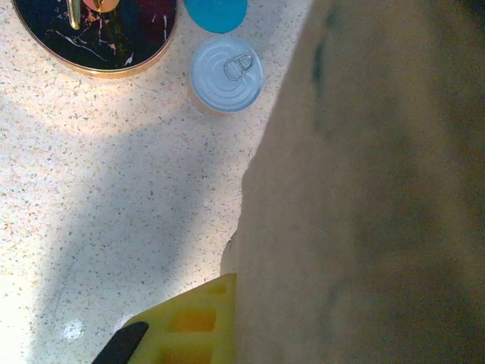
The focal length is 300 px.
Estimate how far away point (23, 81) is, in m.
0.29
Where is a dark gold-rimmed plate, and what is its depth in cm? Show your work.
Pixel: (143, 34)
Endpoints: (34, 39), (170, 39)
Apparent size = 170 - 34 = 136 px
Actual size: about 12.7 cm
Distance = focal length * actual size / apparent size = 300 * 12.7 / 136 = 28.0 cm
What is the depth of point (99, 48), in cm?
29.4
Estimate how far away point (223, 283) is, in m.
0.08
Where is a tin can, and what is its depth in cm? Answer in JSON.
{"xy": [226, 74], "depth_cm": 29.3}
